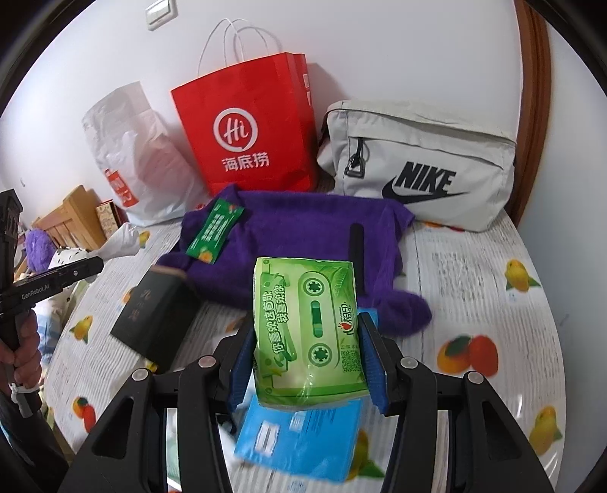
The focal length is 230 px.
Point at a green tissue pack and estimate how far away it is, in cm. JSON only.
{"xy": [306, 365], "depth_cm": 9.0}
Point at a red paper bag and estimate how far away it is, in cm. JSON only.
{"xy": [247, 115], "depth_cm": 32.5}
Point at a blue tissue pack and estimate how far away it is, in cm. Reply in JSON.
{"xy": [315, 442], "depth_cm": 12.9}
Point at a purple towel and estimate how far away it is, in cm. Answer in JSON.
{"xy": [294, 225], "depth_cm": 38.4}
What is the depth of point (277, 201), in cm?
40.2
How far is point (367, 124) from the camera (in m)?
0.305
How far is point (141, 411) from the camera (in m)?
0.044
